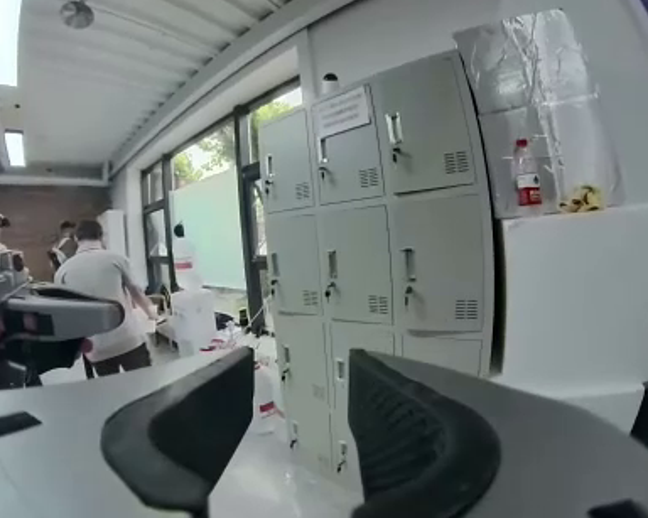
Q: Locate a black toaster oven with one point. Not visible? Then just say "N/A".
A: N/A
Q: does the lockers seen at (380, 216) sit closer to the lens than point (213, 318) does
Not visible? Then just say "N/A".
A: Yep.
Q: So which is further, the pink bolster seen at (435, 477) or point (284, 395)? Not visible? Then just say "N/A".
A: N/A
